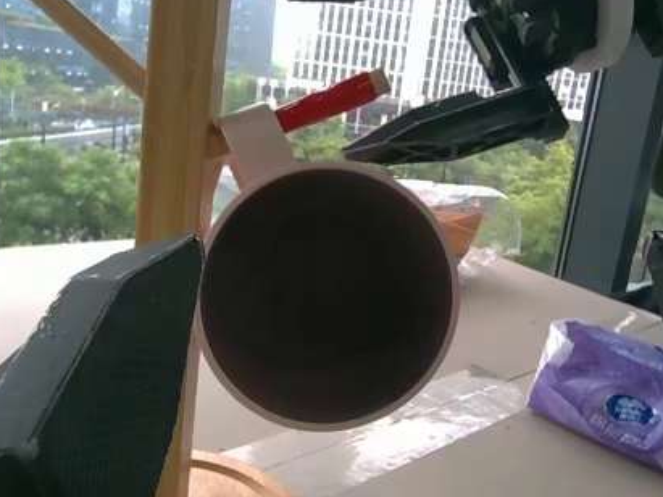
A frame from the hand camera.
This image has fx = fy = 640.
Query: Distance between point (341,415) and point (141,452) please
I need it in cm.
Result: 13.2
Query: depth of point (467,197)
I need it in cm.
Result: 70.4
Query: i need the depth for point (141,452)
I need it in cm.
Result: 7.6
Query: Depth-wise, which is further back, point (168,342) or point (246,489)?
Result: point (246,489)
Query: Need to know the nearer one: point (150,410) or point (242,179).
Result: point (150,410)
